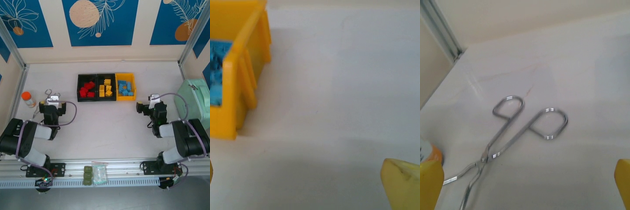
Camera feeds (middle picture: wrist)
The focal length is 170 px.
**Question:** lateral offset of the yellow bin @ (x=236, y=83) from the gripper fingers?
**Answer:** 5.2 cm left

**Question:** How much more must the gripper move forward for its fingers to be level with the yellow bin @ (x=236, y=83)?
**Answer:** 7.0 cm

